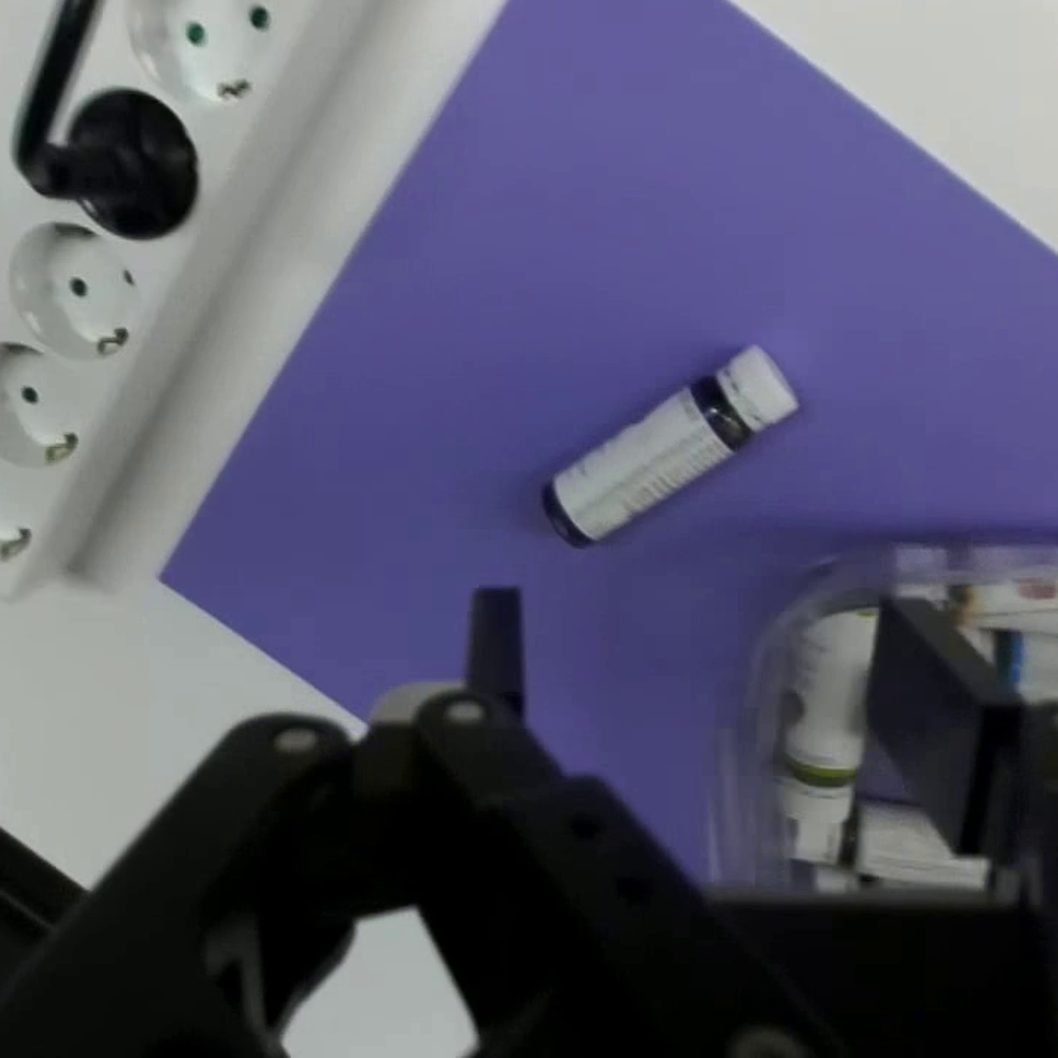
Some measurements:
Input: What's the grasp width for the vial at (709,420) (centimeters)?
Output: 2.3
Input: what is distance of the purple sheet at (661,207) to the camera
Report lengths in centimeters.
Output: 31.0
Input: Could you tell me how long the vial at (709,420) is in the real world (centimeters)?
Output: 8.0
